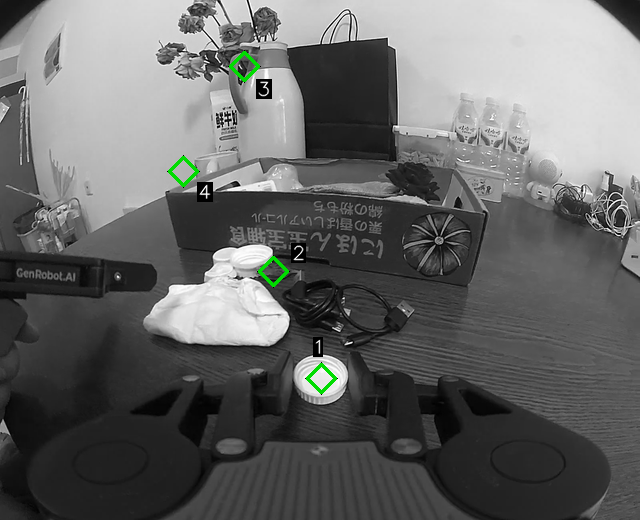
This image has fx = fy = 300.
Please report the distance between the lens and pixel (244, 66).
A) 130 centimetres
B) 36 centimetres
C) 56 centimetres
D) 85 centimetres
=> C)
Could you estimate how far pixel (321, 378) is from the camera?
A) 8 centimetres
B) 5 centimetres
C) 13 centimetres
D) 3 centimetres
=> C)
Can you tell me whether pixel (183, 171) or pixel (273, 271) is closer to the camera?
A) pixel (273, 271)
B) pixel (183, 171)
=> A)
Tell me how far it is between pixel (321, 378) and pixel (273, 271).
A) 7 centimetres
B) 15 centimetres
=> B)
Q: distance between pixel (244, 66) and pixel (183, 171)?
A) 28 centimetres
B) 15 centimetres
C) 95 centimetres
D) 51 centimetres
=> D)
